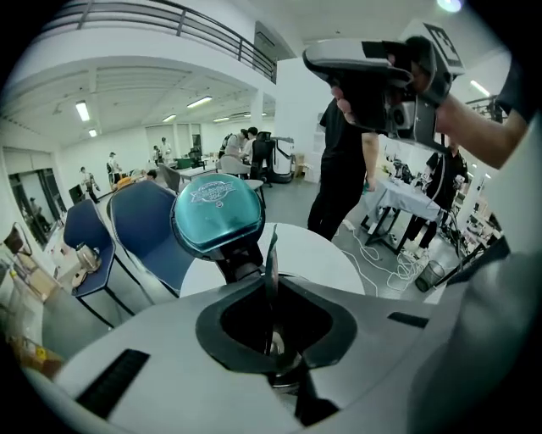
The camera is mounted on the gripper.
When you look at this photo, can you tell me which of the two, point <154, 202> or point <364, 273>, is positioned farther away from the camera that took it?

point <364, 273>

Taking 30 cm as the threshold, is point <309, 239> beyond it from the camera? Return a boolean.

True

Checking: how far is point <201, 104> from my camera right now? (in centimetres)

346.0

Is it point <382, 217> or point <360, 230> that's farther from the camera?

point <360, 230>

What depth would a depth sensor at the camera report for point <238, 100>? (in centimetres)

356.5

